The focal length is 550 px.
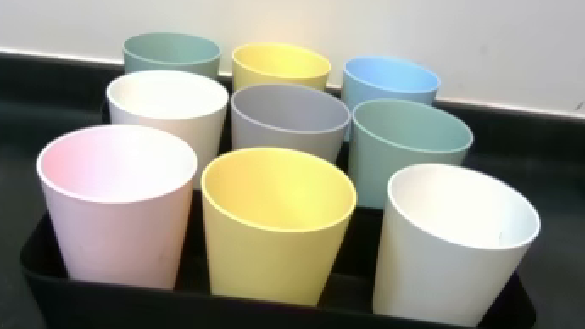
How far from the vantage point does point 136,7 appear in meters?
0.49

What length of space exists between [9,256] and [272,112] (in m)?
0.20

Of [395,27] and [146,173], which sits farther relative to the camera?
[395,27]

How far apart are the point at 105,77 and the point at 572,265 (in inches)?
16.32

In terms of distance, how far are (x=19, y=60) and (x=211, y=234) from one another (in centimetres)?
32.2

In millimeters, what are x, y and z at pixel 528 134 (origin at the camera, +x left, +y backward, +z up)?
(-225, -540, 27)

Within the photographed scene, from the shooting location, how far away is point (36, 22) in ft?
1.61

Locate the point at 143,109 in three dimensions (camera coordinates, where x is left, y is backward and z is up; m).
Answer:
(0.101, -0.369, 0.037)

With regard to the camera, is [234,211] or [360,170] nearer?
[234,211]

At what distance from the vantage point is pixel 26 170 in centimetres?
41.6

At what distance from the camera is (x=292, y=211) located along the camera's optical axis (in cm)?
31.7

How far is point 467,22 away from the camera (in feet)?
1.63

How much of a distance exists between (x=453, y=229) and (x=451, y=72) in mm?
247

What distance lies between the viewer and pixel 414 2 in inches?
19.27

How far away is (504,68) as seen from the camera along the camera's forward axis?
0.52m

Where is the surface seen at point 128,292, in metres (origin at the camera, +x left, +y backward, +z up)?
(0.080, -0.260, -0.062)

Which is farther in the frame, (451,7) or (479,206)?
(451,7)

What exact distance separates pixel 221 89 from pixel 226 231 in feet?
0.47

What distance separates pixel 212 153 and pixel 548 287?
252 mm

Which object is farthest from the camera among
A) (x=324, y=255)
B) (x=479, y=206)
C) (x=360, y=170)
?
(x=360, y=170)

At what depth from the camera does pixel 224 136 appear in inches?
15.24

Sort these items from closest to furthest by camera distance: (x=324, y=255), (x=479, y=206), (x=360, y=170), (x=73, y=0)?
(x=324, y=255), (x=479, y=206), (x=360, y=170), (x=73, y=0)

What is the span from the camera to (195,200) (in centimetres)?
32.9
